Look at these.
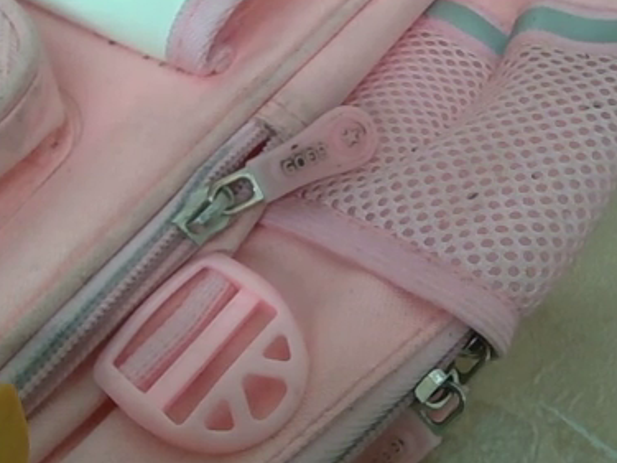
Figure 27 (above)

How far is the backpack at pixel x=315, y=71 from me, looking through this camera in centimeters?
15.0cm
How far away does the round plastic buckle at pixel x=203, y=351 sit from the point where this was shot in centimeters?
12.0cm
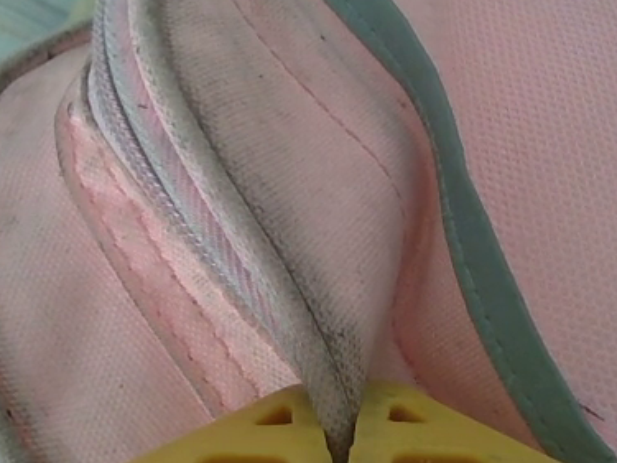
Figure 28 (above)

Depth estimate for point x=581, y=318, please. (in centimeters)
13.8cm
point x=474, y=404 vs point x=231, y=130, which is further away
point x=474, y=404
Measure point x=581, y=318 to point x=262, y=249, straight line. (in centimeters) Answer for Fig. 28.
8.6cm
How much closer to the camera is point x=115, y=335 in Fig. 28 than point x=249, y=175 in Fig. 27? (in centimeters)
2.8cm
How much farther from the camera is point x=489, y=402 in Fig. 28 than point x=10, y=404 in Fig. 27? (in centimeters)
2.1cm
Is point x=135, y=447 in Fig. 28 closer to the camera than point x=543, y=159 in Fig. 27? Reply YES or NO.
YES
